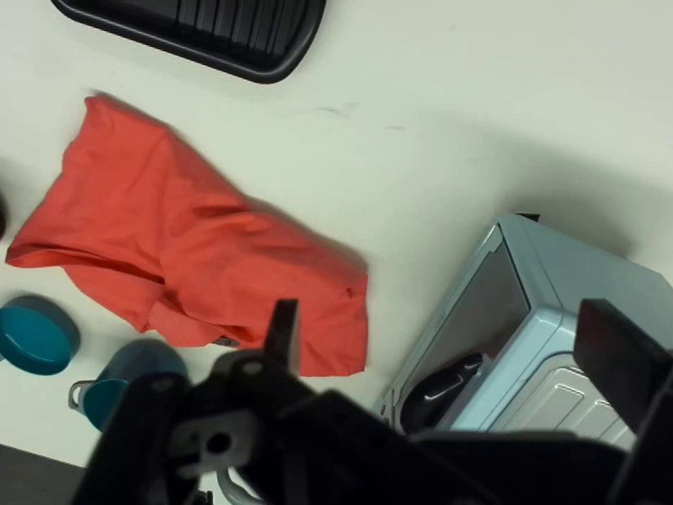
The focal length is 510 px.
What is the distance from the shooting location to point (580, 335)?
158 mm

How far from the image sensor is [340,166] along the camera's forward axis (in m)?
0.54

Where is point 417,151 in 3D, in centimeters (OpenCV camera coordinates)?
(8.2, -10.3, 52.5)

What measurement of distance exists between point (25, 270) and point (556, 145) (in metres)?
0.64

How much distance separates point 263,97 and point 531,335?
1.098ft

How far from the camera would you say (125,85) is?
0.52 meters

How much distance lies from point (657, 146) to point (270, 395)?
528 millimetres

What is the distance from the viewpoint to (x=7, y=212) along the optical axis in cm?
61.4

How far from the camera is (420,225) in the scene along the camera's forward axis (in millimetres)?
564

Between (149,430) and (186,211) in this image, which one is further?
(186,211)

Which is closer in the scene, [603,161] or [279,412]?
[279,412]

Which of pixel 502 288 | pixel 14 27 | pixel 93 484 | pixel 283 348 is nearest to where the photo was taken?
pixel 93 484

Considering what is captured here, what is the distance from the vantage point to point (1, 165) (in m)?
0.58

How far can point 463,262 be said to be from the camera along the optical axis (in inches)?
22.88

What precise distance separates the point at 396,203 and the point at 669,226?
0.28 m

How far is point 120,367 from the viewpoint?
25.21 inches

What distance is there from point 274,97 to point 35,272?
0.40 meters

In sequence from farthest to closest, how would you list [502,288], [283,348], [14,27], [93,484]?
1. [14,27]
2. [502,288]
3. [283,348]
4. [93,484]

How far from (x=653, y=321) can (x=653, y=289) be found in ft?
0.27

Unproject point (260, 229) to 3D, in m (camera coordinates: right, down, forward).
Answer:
(-0.082, -0.024, 0.551)

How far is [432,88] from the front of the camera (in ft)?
1.62

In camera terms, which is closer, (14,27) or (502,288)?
(502,288)

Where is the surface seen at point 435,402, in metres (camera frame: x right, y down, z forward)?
(0.089, 0.135, 0.463)
